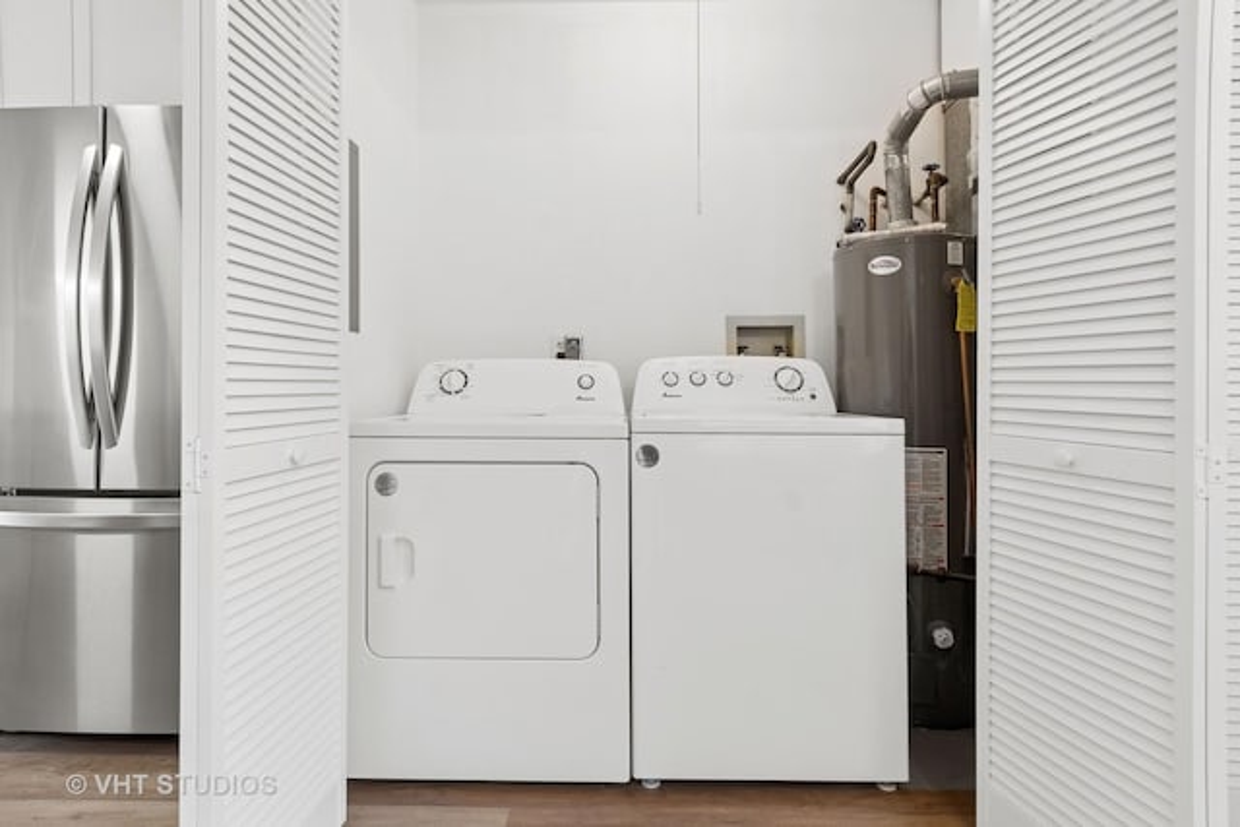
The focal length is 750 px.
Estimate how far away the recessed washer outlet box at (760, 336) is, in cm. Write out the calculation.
Opposite edges: (725, 337), (805, 336)
True size ≈ 27.6 cm
Apparent size = √((805 - 725)² + (337 - 336)²) = 80 px
Distance from the camera = focal length · true size / apparent size = 750 · 27.6 / 80 = 258.8 cm
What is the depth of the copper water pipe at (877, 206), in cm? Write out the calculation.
Opposite edges: (877, 186), (876, 230)
True size ≈ 14.7 cm
Apparent size = √((877 - 876)² + (230 - 186)²) = 44 px
Distance from the camera = focal length · true size / apparent size = 750 · 14.7 / 44 = 250.6 cm
